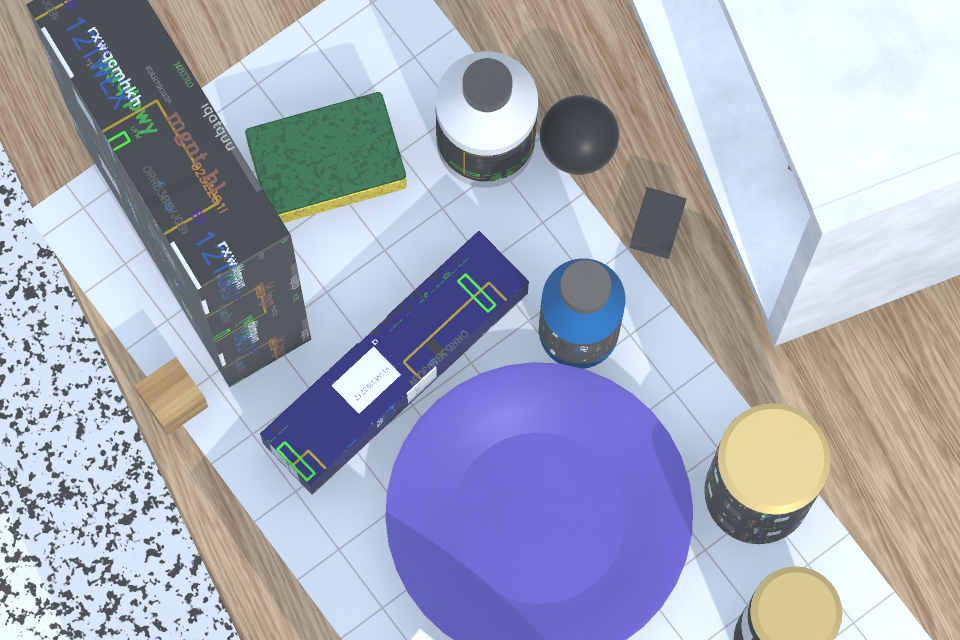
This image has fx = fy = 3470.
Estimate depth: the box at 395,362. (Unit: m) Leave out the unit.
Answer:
2.13
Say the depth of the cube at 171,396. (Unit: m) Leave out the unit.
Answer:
2.13
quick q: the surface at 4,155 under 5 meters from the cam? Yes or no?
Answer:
yes
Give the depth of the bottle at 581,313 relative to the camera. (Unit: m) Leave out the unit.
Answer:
2.06
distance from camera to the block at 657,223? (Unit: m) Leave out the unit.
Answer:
2.16
